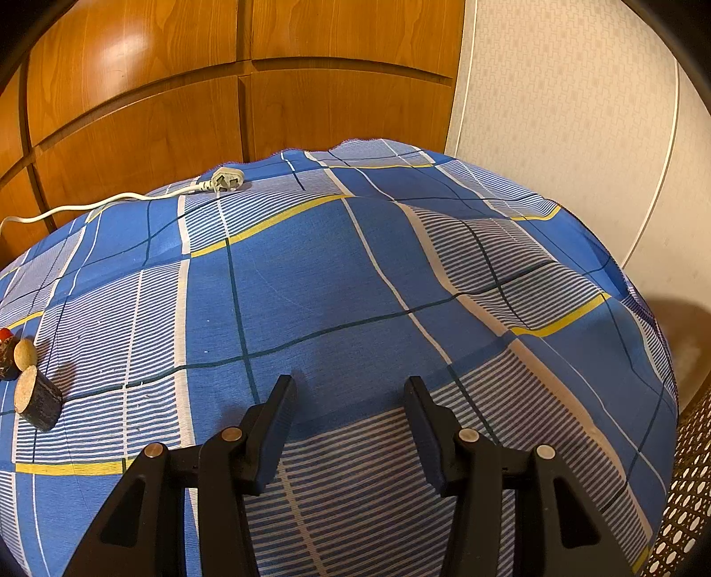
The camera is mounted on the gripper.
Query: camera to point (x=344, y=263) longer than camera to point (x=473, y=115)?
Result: No.
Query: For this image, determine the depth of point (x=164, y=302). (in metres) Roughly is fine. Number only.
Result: 0.15
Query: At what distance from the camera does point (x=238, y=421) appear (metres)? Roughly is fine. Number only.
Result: 0.11
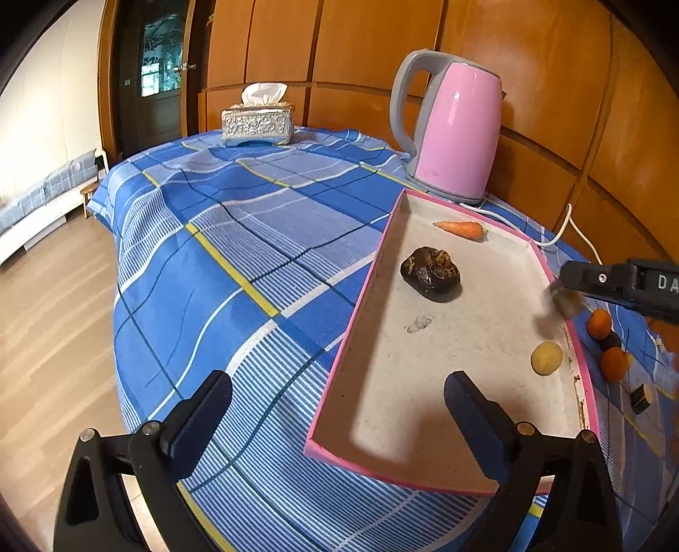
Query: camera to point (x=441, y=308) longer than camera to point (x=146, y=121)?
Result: No.
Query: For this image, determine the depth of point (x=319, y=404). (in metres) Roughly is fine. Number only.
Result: 0.10
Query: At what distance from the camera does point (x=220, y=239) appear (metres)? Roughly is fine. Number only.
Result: 0.22
